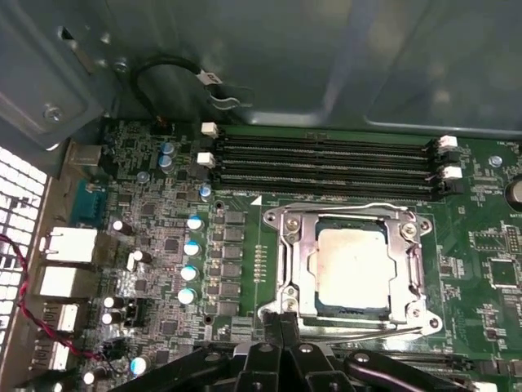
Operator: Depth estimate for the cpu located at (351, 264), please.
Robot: I'd say 0.185 m.
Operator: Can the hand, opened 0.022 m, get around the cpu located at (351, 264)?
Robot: No.
